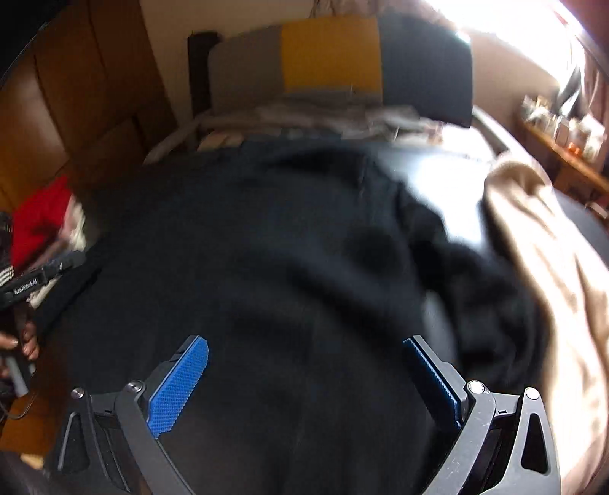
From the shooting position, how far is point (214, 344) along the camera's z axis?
19.0 centimetres

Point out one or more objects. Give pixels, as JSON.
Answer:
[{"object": "cluttered shelf", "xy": [563, 129]}, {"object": "beige garment", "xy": [544, 243]}]

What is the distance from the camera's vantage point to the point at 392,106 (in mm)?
674

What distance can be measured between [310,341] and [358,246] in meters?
0.109

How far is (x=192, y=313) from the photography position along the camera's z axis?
212mm

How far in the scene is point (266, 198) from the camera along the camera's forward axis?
30.4cm

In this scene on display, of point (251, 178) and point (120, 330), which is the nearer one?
point (120, 330)

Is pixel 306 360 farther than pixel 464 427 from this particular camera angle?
Yes

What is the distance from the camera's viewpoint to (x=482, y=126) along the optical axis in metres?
0.552

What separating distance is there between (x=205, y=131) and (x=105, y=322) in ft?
2.886

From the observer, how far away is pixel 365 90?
2.126 ft

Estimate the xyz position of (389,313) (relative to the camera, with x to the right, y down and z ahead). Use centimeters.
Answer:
(7.3, 3.8, 18.7)

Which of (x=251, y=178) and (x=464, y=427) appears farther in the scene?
(x=251, y=178)

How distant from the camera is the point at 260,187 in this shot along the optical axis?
324 millimetres

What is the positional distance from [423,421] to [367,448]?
0.148 ft

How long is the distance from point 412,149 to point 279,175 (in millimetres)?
244

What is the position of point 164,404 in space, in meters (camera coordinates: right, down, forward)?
(-0.050, 0.049, 0.064)

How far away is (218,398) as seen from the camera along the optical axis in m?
0.160
